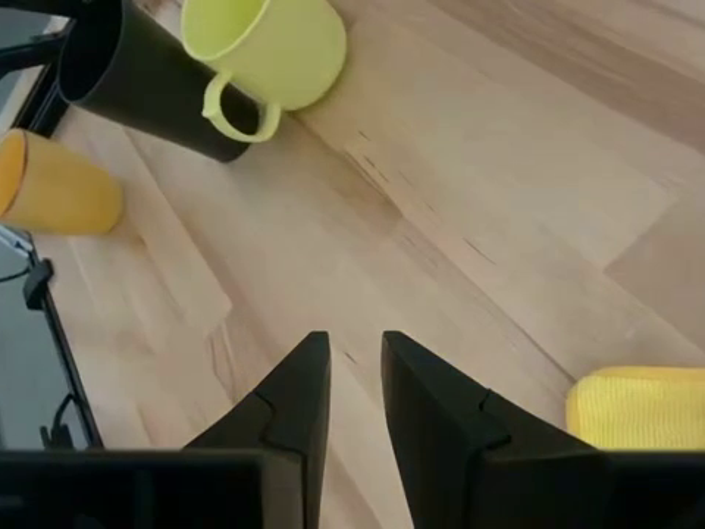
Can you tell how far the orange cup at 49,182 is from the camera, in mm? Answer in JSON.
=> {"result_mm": 398}
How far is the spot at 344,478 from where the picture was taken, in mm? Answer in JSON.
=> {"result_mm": 291}
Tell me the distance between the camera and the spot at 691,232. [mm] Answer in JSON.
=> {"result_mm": 229}
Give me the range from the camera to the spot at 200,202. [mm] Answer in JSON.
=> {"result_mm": 409}
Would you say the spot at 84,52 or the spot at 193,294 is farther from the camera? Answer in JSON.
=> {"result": "spot at 193,294"}
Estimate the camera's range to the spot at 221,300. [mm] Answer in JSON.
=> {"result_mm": 374}
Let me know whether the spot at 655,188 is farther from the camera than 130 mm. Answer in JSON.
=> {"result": true}
